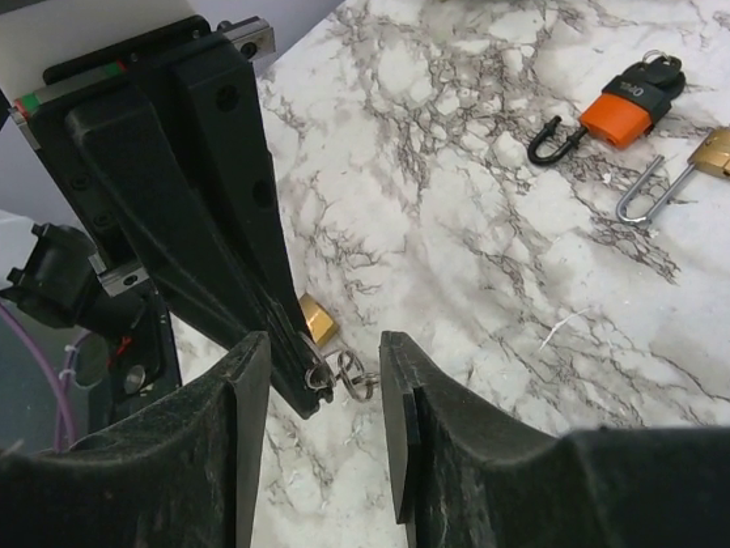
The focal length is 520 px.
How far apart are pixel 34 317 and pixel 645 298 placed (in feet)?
1.681

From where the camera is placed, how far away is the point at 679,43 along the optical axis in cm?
38.7

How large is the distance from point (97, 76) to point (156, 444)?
0.364ft

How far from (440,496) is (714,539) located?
36mm

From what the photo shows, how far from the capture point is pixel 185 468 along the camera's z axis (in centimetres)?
6.6

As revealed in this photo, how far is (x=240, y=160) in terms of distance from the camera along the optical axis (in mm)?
158

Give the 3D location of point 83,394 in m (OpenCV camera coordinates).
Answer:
(-0.315, 0.135, 0.562)

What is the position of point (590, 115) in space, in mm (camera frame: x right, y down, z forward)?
(163, -114, 375)

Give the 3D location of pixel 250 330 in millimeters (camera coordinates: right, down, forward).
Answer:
(-39, 19, 172)

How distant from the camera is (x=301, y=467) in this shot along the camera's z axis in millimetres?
384

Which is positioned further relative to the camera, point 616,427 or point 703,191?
point 703,191

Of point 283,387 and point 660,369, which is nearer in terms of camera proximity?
point 283,387

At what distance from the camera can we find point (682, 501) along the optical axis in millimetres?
32

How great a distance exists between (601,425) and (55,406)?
22.34 inches

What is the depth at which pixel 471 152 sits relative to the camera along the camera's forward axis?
0.441 m

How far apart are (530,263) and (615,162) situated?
3.70 inches

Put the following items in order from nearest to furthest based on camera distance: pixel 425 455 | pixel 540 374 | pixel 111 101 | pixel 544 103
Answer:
pixel 425 455, pixel 111 101, pixel 540 374, pixel 544 103

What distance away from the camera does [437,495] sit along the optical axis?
6.5 cm

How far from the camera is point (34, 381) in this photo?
62.0 centimetres

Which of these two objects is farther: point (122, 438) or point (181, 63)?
point (181, 63)

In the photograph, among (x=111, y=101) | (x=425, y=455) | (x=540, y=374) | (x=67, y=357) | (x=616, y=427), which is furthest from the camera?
(x=67, y=357)

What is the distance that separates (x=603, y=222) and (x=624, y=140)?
0.199ft

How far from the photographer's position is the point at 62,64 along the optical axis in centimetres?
13.5
